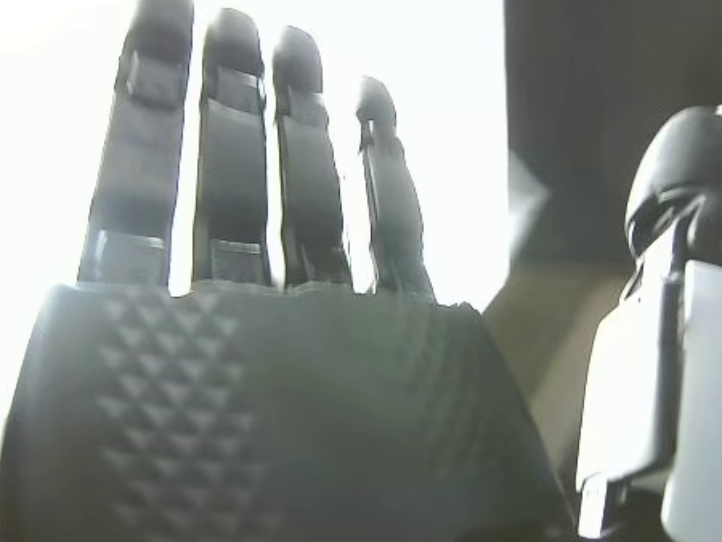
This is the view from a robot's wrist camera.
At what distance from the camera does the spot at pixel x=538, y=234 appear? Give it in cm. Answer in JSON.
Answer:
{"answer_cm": 109.4}
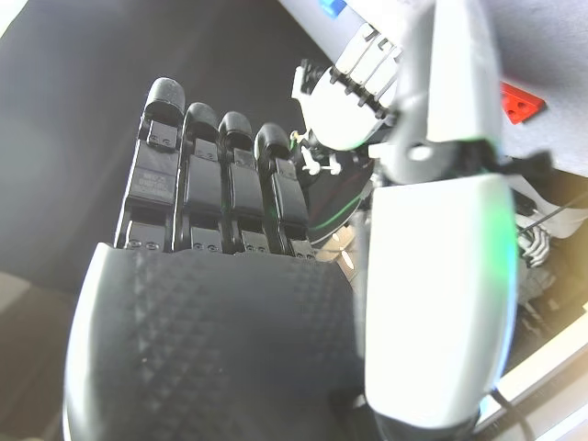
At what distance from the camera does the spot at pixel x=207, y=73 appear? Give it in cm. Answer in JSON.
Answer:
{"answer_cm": 77.3}
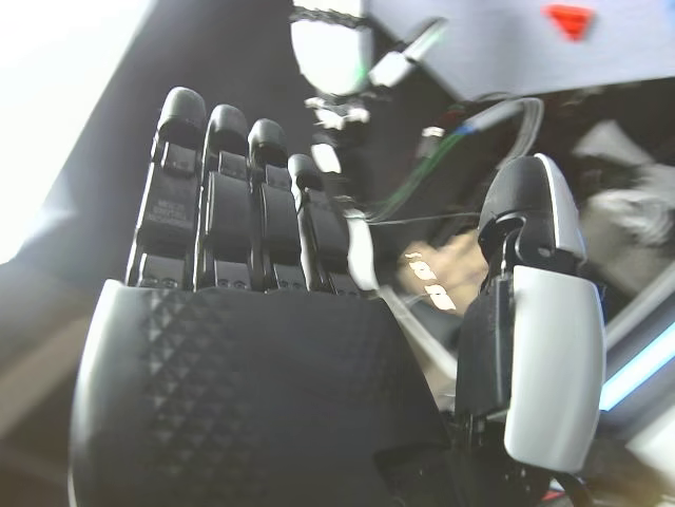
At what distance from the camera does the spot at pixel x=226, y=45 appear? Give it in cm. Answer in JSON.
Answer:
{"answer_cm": 84.3}
